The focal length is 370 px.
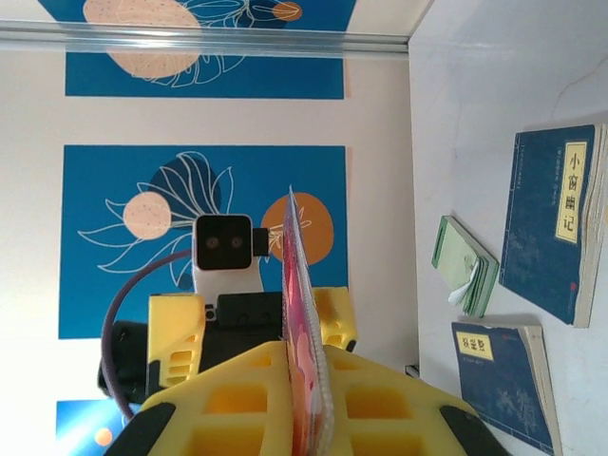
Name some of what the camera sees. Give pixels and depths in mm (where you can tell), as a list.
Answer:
- green notebook [465,266]: 525 mm
- packet [302,285]

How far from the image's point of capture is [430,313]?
2.257ft

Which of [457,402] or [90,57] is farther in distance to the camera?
[90,57]

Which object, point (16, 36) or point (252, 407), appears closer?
point (252, 407)

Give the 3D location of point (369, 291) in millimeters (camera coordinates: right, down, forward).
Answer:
(146, 138, 817)

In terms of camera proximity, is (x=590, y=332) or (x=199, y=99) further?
(x=199, y=99)

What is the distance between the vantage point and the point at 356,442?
5.8 cm

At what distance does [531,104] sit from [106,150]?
773 mm

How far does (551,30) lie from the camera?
38.6 centimetres

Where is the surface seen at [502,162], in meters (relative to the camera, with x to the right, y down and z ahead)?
(0.254, -0.083, 0.472)

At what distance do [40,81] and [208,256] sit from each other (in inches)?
30.97

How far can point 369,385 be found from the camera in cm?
7.1

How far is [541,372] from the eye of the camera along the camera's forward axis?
0.392 m

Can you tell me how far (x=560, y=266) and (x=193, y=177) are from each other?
0.673 m

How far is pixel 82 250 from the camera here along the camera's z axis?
0.776 m

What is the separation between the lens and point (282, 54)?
83.5 cm

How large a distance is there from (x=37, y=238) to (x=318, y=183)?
23.76 inches

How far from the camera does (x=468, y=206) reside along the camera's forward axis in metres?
0.555
